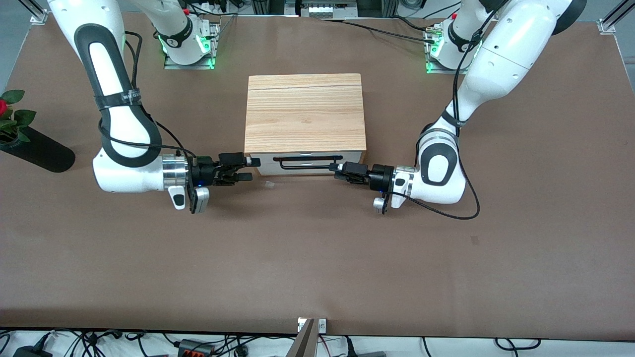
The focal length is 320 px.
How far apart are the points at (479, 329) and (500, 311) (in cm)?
8.5
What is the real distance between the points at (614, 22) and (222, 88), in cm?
161.2
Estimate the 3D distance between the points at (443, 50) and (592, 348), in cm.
107.7
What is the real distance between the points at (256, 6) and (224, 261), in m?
1.794
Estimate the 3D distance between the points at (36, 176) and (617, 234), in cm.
196.3
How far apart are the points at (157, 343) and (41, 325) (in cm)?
35.7
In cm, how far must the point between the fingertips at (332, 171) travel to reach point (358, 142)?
11.4
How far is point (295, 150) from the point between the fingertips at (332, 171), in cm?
12.0
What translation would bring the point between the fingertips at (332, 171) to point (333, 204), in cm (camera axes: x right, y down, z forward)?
1.1, 10.8, 16.4
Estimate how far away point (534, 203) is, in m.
1.087
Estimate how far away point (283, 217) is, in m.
1.077
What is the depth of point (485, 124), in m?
1.181
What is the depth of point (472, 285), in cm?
100.1
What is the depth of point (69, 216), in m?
1.078
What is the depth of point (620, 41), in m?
1.323
